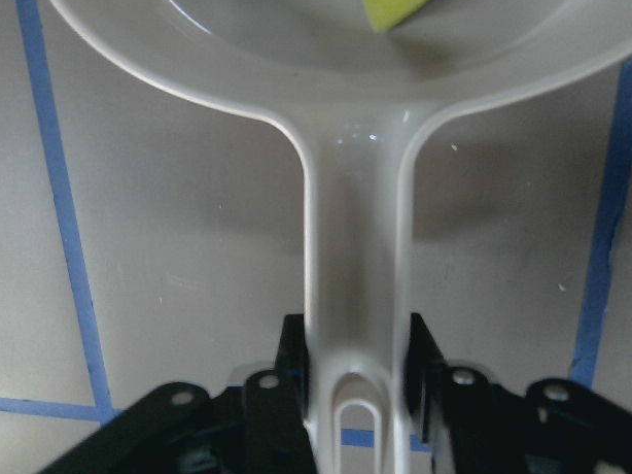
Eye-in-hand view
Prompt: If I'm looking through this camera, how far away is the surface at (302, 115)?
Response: About 5.6 inches.

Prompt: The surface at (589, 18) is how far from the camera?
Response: Estimated at 6.0 inches.

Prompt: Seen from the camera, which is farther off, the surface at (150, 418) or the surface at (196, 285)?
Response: I think the surface at (196, 285).

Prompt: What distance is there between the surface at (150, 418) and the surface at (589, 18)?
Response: That's roughly 6.7 inches.

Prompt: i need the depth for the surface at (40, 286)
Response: Maybe 9.6 inches.

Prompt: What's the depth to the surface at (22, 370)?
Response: About 10.4 inches from the camera.

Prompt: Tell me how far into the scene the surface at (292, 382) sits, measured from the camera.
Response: I'd estimate 4.4 inches.

